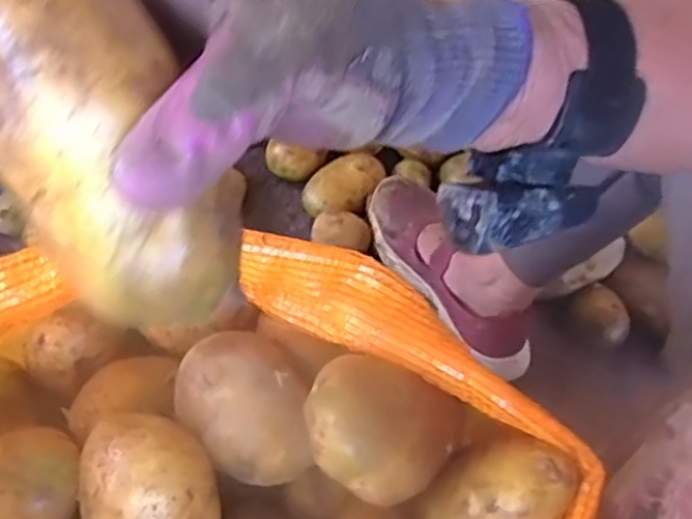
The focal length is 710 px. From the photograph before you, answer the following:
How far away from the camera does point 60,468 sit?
1.012 feet

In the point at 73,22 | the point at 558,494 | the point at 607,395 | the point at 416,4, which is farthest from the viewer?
the point at 607,395

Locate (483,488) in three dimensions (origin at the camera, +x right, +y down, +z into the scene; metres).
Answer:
(0.061, 0.103, 0.317)

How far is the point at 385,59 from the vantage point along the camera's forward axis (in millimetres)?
223

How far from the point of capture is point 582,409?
775mm

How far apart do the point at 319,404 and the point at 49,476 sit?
4.99 inches

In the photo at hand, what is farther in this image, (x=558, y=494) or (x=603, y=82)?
(x=558, y=494)

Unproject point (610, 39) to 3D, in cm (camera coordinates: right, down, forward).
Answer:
(9.8, -8.2, 27.3)

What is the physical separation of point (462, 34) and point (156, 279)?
128 millimetres

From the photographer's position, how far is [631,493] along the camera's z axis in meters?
0.333

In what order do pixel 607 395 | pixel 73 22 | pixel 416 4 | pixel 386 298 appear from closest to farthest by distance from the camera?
pixel 73 22, pixel 416 4, pixel 386 298, pixel 607 395

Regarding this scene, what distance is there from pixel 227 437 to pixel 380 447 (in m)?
0.076

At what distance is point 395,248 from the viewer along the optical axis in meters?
0.780

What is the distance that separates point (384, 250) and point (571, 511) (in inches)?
19.81

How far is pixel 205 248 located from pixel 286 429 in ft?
0.484

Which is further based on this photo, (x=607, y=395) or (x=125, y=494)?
(x=607, y=395)

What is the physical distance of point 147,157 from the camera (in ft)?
0.581

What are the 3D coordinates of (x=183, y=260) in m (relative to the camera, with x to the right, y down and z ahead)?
(-0.047, 0.000, 0.204)

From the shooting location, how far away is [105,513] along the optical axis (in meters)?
0.290

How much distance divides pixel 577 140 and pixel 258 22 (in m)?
0.139

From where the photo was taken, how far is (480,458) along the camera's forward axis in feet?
1.096

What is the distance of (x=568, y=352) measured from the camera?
77.4cm

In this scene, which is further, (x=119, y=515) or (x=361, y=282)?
(x=361, y=282)
